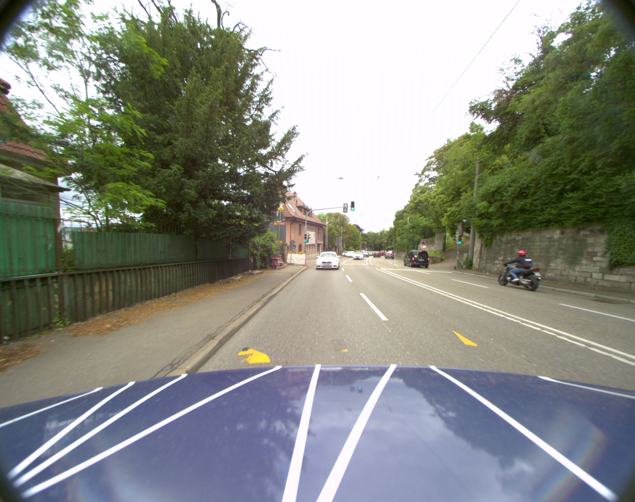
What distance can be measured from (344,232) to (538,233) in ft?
194

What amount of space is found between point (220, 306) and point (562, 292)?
13.5 meters

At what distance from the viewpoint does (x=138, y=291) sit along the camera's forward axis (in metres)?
5.34

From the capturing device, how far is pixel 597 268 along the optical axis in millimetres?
9645

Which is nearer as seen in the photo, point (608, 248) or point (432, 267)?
point (608, 248)

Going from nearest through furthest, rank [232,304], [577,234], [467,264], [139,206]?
[139,206]
[232,304]
[577,234]
[467,264]

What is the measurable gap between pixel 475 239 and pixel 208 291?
20.1 metres

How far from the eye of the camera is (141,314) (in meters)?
5.13

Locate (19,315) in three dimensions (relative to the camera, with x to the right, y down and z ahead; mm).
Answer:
(-4331, 893, 3225)

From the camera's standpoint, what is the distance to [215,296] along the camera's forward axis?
23.5 ft

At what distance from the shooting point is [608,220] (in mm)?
9300

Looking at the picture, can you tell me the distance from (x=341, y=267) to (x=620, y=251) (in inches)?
572

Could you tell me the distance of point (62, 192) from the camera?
6865 mm

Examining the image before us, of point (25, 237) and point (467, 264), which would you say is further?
point (467, 264)

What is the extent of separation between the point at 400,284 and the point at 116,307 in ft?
31.2

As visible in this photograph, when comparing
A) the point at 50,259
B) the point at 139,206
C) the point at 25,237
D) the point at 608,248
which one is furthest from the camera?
the point at 608,248

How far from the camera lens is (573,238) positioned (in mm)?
10705

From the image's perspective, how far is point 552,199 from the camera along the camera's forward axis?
11116 mm

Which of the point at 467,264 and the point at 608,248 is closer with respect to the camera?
the point at 608,248

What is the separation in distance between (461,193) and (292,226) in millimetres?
21884

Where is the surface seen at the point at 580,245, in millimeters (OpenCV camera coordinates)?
(12203, -366, 10408)

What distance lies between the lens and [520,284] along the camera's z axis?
32.2 feet

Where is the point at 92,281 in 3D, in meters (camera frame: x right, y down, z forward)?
(-4.34, 0.54, 4.28)
